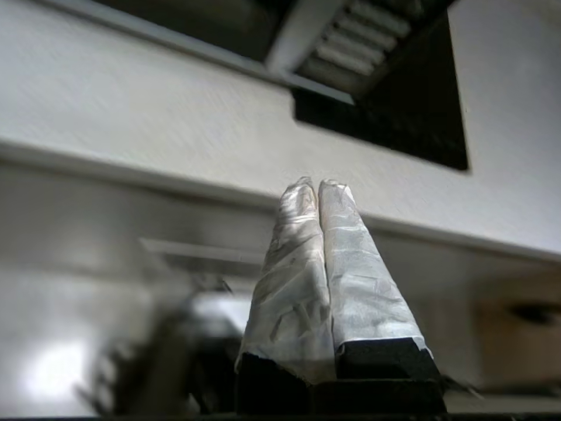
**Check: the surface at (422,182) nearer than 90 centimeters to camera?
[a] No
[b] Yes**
b

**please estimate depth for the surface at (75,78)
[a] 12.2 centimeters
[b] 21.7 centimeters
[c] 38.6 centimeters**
c

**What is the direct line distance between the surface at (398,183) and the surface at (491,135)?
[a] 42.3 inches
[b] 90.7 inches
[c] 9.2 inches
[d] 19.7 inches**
c

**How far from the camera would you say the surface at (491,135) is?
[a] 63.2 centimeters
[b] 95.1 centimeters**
a

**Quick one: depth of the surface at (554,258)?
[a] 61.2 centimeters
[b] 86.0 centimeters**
a

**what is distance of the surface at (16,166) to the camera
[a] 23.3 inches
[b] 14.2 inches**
b

